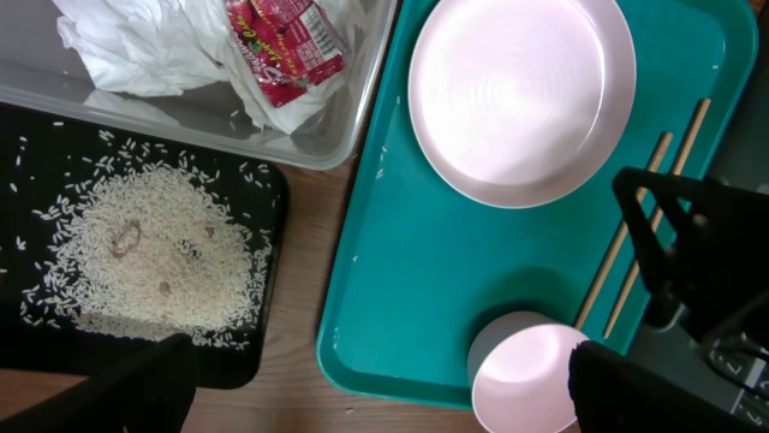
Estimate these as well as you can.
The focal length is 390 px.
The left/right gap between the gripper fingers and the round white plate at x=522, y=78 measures 11cm to the right.
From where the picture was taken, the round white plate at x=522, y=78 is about 32cm away.
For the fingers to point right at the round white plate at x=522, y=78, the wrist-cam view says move up.
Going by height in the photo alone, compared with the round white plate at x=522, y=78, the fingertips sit lower.
